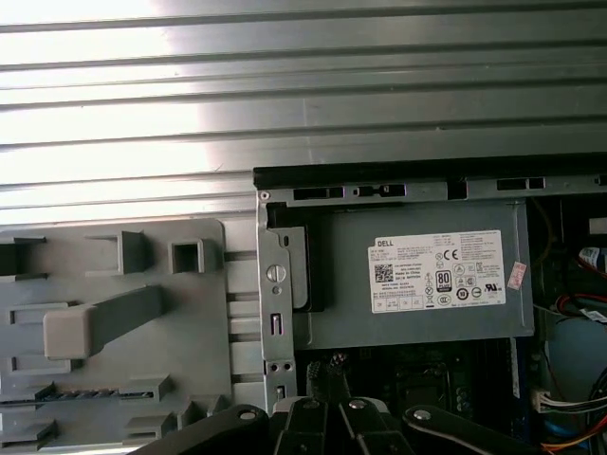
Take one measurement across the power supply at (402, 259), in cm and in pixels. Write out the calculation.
Real size: about 7.8 cm
Edges: (399, 205), (407, 342)
Size in the image = sqrt((407 - 399)^2 + (342 - 205)^2) = 137 px
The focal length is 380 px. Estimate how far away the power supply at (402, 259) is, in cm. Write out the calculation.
Distance from the camera = focal length * real size / size in the image = 380 * 7.8 / 137 = 21.6 cm
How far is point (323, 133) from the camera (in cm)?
37.3
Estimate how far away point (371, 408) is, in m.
0.108
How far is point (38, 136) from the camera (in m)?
0.370
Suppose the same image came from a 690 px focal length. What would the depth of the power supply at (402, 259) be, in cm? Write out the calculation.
Distance from the camera = focal length * real size / size in the image = 690 * 7.8 / 137 = 39.3 cm
